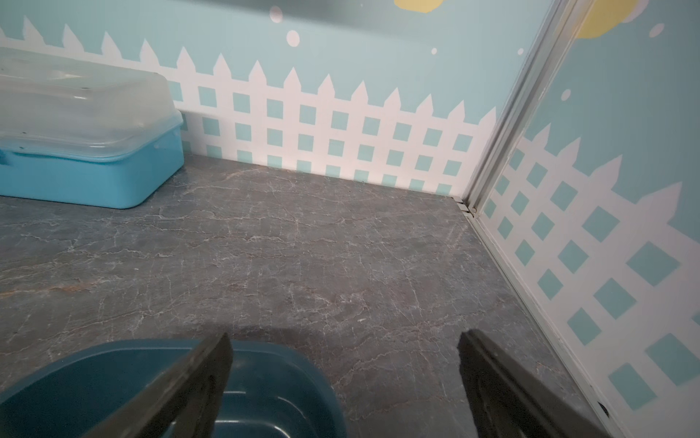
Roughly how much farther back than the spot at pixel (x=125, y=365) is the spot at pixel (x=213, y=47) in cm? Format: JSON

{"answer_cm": 26.8}

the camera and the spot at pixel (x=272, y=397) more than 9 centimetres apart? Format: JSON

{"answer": true}

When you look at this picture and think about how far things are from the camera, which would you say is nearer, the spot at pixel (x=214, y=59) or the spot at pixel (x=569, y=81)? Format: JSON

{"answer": "spot at pixel (x=569, y=81)"}

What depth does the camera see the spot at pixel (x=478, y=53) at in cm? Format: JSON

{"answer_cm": 39.7}

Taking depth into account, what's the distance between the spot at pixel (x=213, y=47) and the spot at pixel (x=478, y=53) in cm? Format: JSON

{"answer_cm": 43.4}

